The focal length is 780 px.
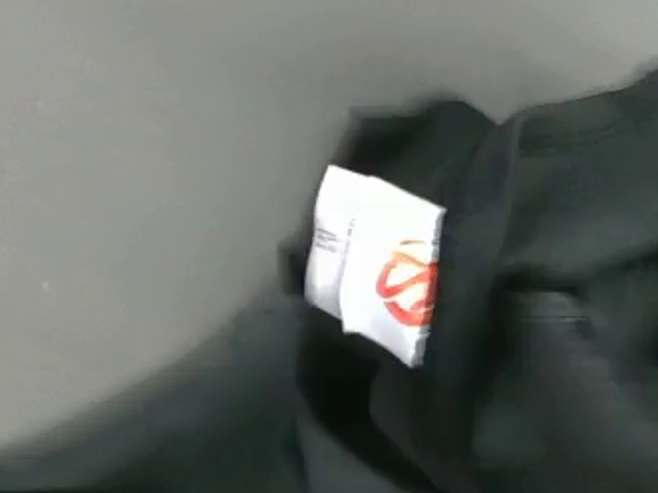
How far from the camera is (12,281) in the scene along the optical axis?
331 millimetres

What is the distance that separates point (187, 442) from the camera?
0.083 meters

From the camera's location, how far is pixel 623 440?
0.079m

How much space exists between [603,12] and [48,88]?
0.759 ft

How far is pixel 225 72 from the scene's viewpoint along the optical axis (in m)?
0.322

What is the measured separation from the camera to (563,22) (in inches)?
12.20

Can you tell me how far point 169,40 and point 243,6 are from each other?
0.109 feet

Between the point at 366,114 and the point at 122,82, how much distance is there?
0.102m

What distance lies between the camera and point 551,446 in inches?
4.59

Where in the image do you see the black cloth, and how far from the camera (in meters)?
[591,233], 0.253 meters

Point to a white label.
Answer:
[378, 263]

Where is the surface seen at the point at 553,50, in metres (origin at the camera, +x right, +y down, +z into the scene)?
(0.093, -0.081, 0.311)

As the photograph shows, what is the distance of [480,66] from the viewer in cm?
31.3

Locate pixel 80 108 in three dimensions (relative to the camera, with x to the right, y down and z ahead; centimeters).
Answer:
(-10.1, -5.7, 32.7)

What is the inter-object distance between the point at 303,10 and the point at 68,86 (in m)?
0.101

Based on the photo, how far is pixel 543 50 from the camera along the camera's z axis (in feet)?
1.020
